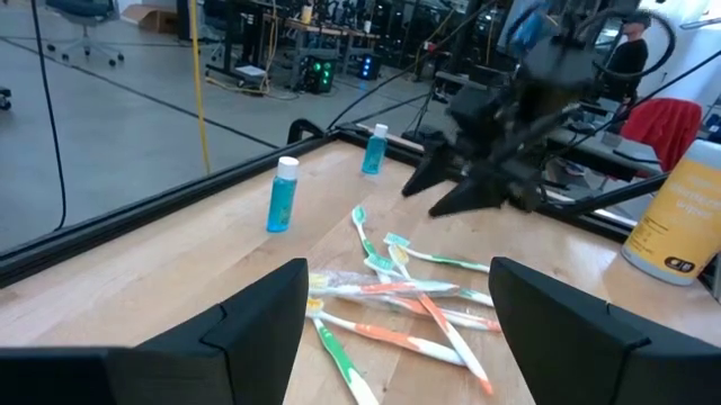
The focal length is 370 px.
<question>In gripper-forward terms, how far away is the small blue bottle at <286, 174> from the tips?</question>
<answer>0.305 metres</answer>
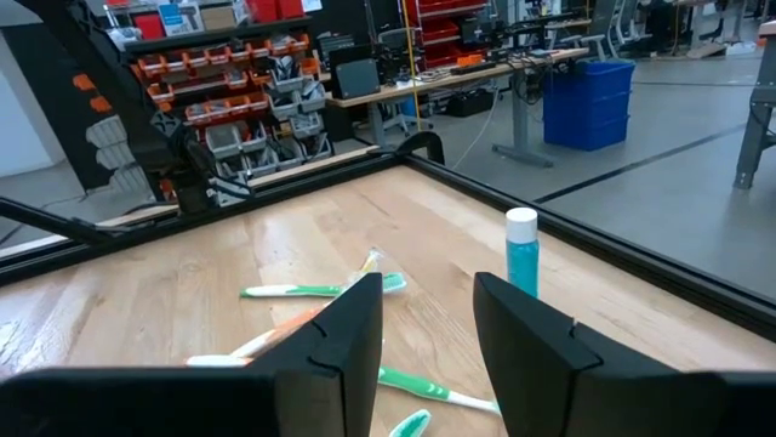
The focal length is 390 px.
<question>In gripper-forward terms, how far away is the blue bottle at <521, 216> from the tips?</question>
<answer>0.181 metres</answer>
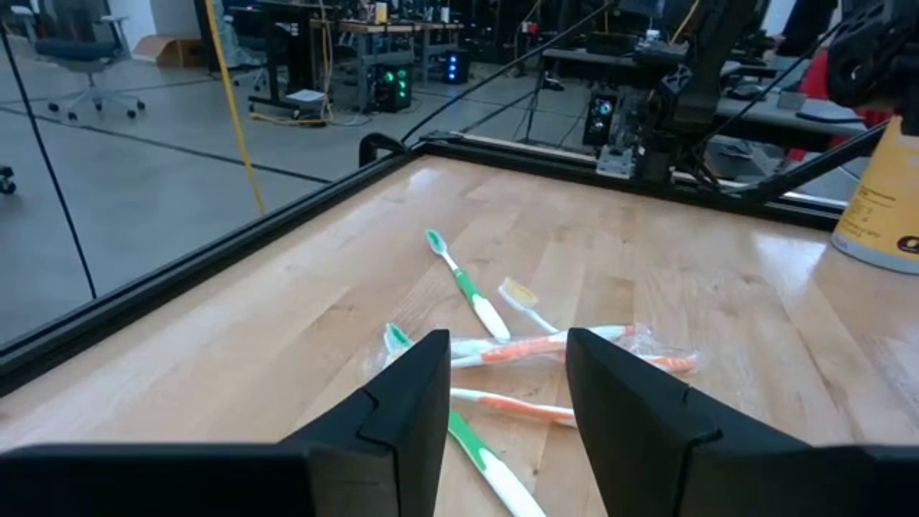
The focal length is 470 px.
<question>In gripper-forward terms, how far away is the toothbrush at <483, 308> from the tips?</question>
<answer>0.254 metres</answer>
